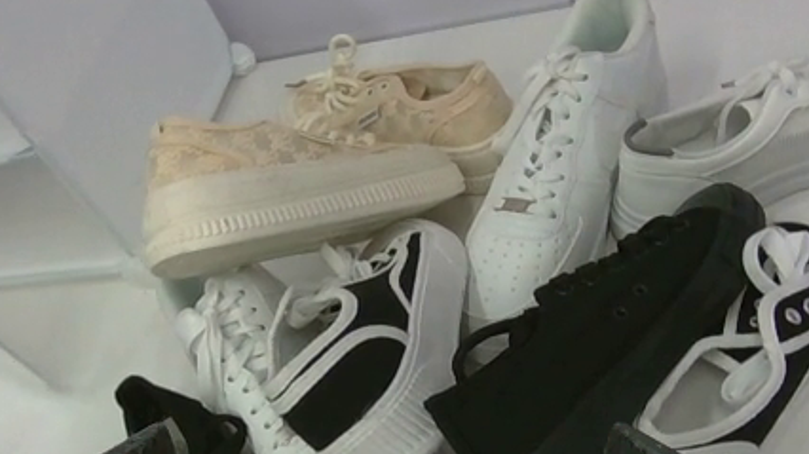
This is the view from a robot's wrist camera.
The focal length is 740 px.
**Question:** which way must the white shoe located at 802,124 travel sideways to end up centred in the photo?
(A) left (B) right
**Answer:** A

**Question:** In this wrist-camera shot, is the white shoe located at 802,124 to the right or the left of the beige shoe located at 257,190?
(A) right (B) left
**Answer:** A

